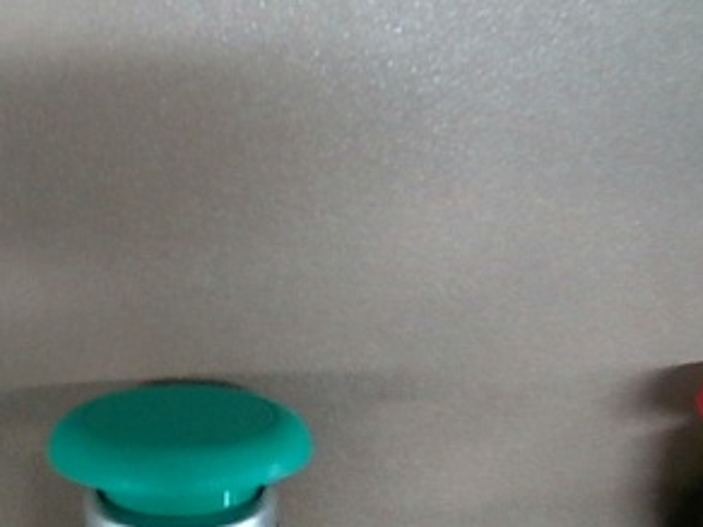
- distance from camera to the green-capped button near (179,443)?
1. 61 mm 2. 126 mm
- 2
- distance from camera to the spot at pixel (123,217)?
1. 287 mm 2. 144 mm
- 2
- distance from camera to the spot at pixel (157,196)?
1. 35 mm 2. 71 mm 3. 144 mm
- 3
